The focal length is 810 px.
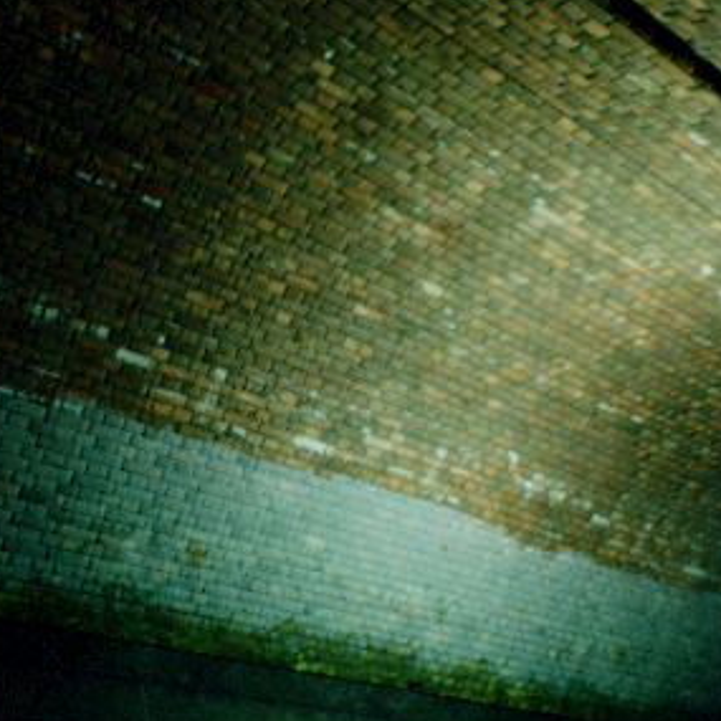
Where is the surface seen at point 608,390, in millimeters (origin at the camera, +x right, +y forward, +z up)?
(2157, 7622, -312)

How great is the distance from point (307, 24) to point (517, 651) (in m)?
5.90

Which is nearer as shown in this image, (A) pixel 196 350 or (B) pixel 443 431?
(A) pixel 196 350

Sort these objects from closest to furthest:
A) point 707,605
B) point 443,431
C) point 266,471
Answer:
point 266,471 → point 443,431 → point 707,605

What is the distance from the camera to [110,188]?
16.7ft

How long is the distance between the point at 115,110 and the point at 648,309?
4.49 metres

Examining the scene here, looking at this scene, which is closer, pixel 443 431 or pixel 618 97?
pixel 618 97

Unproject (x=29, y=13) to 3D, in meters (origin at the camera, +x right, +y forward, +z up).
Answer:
(-1.82, 4.38, 1.88)

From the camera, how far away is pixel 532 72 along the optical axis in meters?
4.59

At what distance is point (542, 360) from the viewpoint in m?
7.16

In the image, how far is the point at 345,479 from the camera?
6565 mm

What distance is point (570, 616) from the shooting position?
8155 millimetres

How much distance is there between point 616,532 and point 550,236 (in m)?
3.55

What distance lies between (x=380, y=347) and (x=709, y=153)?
2555 millimetres

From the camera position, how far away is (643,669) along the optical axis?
8.83 m

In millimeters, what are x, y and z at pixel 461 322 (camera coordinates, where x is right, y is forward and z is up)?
(761, 6645, 269)

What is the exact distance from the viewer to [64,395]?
17.3 ft

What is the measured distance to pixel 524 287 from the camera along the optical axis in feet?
21.6

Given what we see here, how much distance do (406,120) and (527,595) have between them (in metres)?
4.70

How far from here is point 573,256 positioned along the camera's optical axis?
21.0 ft

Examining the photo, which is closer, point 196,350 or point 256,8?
point 256,8

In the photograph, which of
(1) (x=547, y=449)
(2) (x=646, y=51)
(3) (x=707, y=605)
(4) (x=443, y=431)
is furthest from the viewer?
(3) (x=707, y=605)

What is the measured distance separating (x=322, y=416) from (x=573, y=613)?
11.9ft
